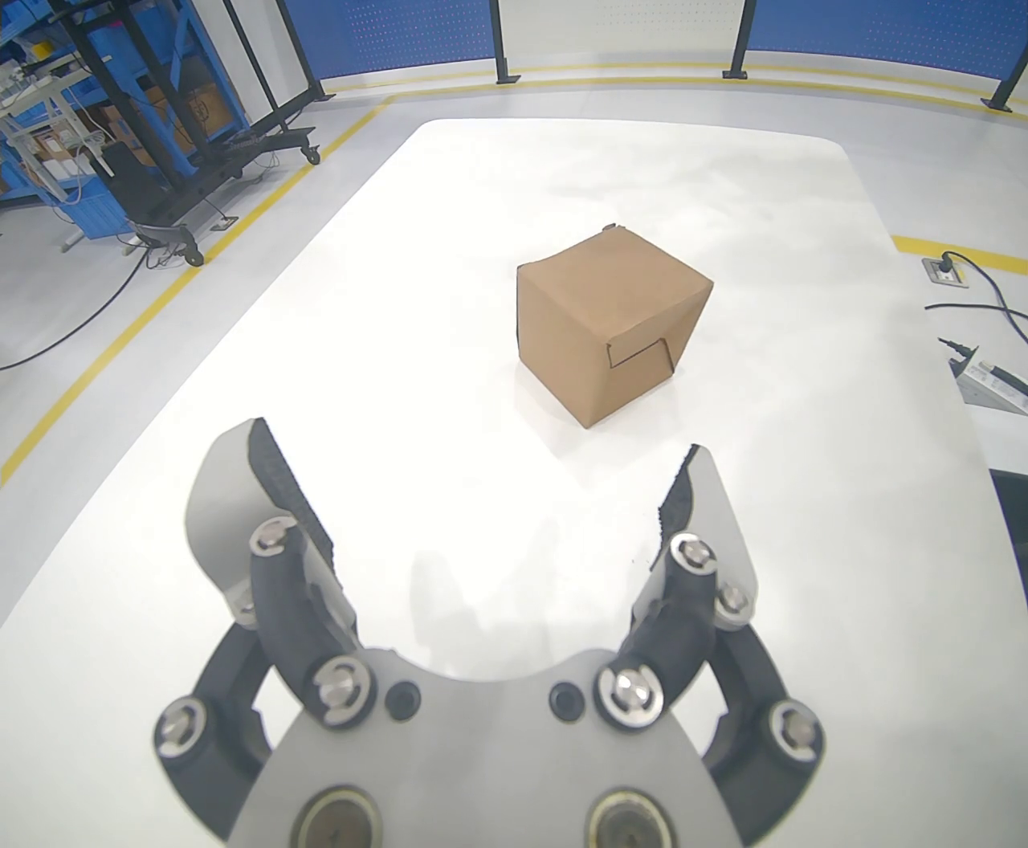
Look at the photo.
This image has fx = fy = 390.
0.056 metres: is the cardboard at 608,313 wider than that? Yes
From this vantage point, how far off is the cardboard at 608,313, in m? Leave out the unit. 0.210
